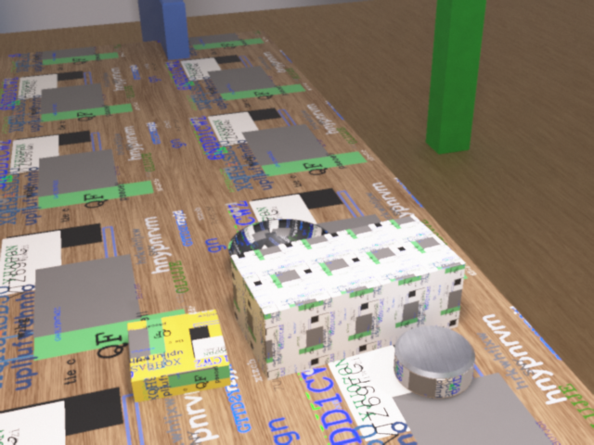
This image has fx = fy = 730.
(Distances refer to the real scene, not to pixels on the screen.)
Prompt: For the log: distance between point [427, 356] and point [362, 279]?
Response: roughly 10.6 centimeters

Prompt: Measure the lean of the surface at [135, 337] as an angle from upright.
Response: roughly 90 degrees

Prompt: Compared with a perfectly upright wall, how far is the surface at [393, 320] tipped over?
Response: roughly 0 degrees

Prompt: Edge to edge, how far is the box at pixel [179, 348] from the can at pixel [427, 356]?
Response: roughly 17.6 centimeters

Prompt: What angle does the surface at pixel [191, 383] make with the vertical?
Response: roughly 0 degrees

